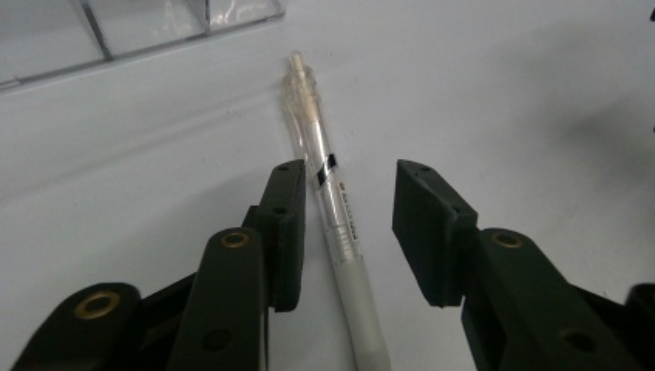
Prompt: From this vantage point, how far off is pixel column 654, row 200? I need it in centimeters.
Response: The distance between the camera and pixel column 654, row 200 comes out to 20.2cm.

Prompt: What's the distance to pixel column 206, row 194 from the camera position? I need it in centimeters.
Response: The camera sees pixel column 206, row 194 at a depth of 12.6cm.

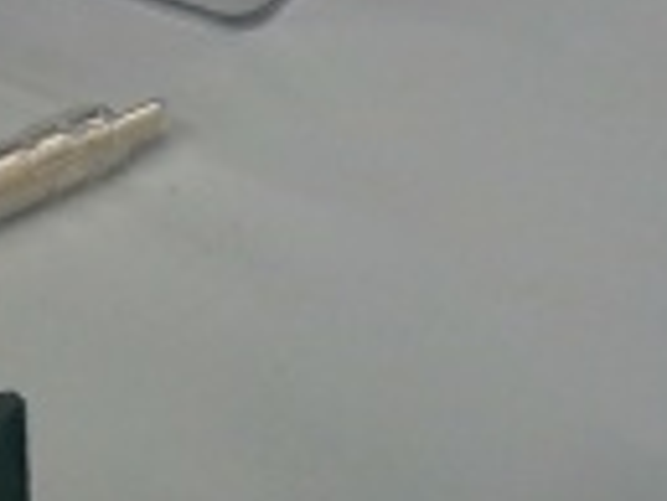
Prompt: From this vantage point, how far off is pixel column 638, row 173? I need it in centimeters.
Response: The distance between the camera and pixel column 638, row 173 comes out to 21.0cm.

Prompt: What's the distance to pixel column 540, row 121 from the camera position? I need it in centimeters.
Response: The camera sees pixel column 540, row 121 at a depth of 22.1cm.

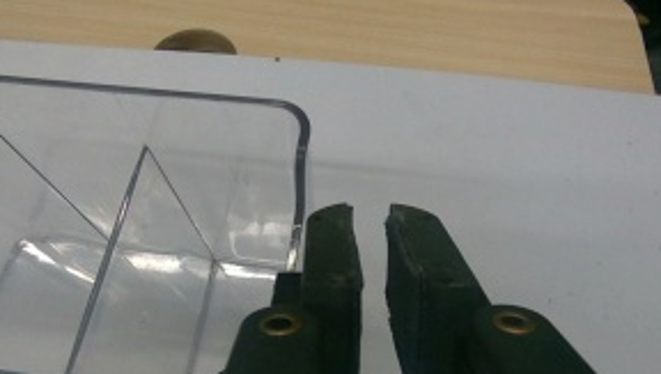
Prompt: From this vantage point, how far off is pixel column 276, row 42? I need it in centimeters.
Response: The distance between the camera and pixel column 276, row 42 comes out to 29.5cm.

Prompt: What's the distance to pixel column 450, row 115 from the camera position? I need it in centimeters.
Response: The camera sees pixel column 450, row 115 at a depth of 23.5cm.

